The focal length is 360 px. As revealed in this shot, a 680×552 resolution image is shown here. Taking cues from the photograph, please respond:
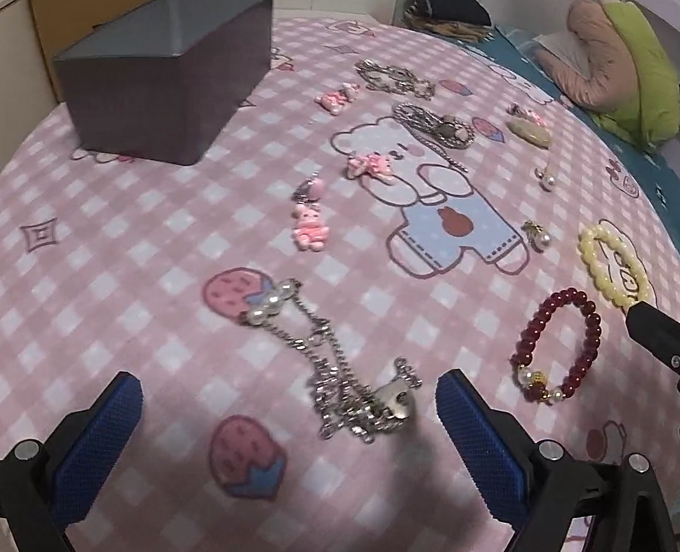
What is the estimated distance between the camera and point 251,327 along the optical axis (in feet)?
0.46

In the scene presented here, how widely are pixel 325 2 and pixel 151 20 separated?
1.50m

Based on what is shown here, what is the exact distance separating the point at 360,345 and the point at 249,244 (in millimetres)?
67

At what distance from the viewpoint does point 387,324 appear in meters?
0.15

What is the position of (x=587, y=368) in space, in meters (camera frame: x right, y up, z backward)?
(0.128, -0.046, -0.149)

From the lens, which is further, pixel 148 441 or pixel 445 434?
pixel 445 434

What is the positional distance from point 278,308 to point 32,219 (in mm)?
150

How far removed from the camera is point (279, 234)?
16.7 cm

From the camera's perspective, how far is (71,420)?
6.8 cm

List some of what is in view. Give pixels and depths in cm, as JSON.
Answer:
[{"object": "pink checked cloth", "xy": [150, 244], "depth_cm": 15.1}, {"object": "grey open box", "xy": [168, 74], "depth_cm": 13.5}]

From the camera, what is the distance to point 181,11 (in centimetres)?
17.0

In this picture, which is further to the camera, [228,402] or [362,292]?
[362,292]

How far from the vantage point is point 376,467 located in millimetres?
118

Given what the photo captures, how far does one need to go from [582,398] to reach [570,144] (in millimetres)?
253

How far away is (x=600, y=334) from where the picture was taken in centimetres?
16.1

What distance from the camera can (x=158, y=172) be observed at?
0.581ft

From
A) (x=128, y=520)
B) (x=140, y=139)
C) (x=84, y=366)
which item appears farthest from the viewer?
(x=140, y=139)

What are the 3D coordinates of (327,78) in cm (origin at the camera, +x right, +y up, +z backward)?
(-0.6, 15.7, -26.0)
